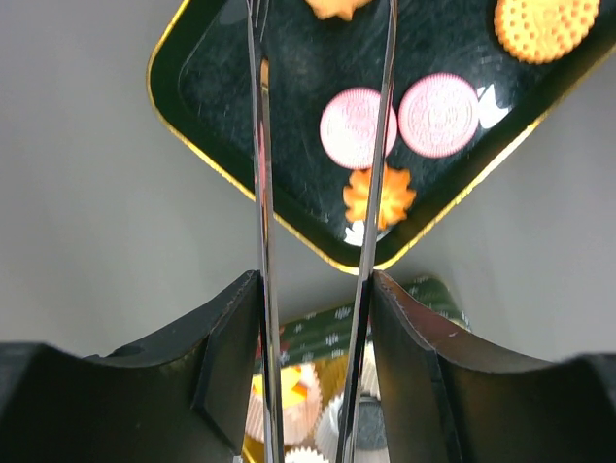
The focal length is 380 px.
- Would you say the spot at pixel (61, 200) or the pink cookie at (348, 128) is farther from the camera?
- The spot at pixel (61, 200), I'd say.
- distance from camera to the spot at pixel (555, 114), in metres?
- Close to 0.218 m.
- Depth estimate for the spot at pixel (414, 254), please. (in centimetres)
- Depth: 25.4 cm.
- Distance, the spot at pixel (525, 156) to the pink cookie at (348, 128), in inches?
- My estimate is 4.3 in.
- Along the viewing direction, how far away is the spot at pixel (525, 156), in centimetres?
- 22.7 cm from the camera.
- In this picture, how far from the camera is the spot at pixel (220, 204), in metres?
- Looks like 0.256 m.
